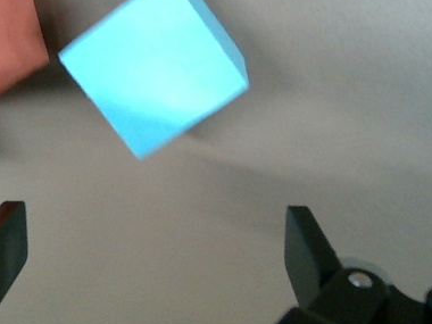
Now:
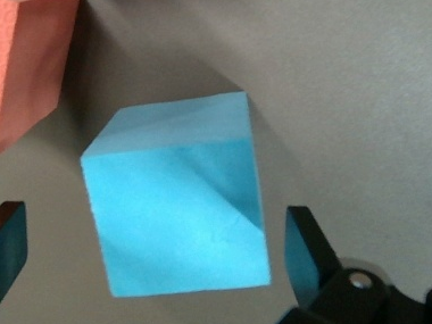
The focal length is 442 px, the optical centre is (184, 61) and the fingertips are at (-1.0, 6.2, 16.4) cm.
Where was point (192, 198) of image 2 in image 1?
[162, 51]
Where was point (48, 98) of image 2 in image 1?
[33, 47]
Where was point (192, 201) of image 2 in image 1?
[162, 54]
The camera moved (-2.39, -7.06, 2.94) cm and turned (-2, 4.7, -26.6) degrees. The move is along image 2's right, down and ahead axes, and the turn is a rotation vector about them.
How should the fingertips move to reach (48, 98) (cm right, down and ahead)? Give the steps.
Match in image 1: (33, 47)
Lens distortion: small
Without the rotation = (33, 47) rotated by (2, -4.7, 26.6) degrees = (19, -46)
Parallax in y = -46 − 98 = -144 px
Pixels from centre = -46 − 61 = -107 px
Depth = (focal length × move down − pixels from centre × move ahead) / parallax = (442 × (-7.06) − (-107) × 2.94) / (-144) = (-3120.52 − (-314.58)) / (-144) = -2805.94 / (-144) = 19.5 cm
Right of the camera = (x − centre x) × depth / focal length = (48 − 184) × 19.5 / 442 = -6.0 cm
Down from the camera = (y − centre y) × depth / focal length = (98 − 61) × 19.5 / 442 = 1.6 cm
From the fingertips = (right, down, depth) − fingertips = (-6.0, 1.6, 19.5) − (-1.0, 6.2, 16.4) = (-5.0, -4.6, 3.1) cm
Would the fingertips close on that exact spot? no
